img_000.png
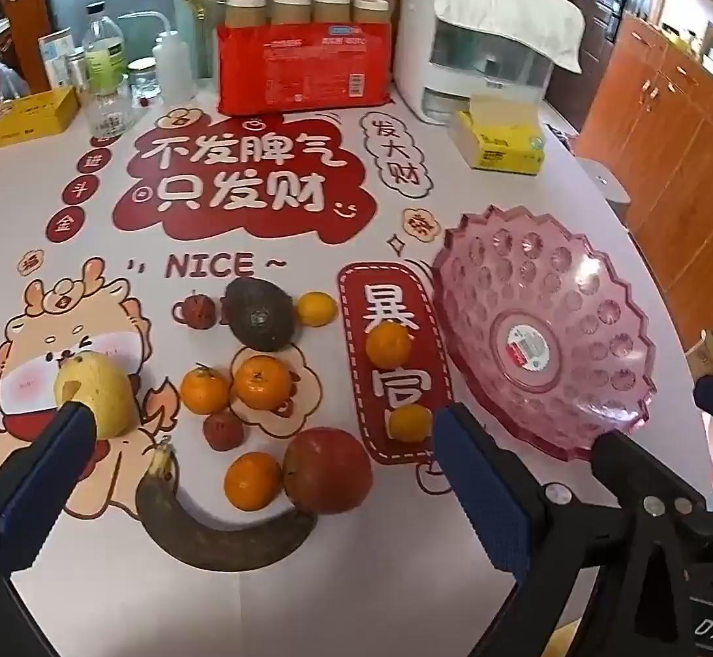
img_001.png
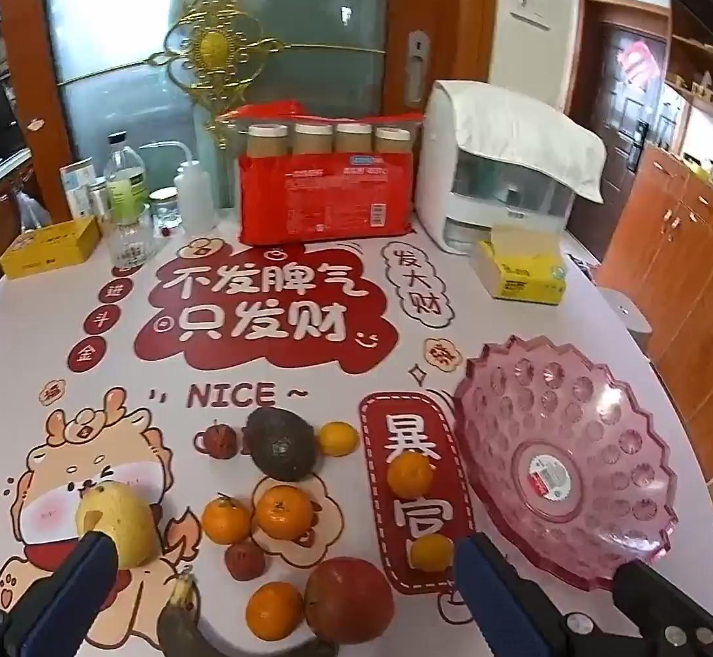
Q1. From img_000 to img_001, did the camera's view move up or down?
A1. Up

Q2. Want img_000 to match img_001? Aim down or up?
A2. Up

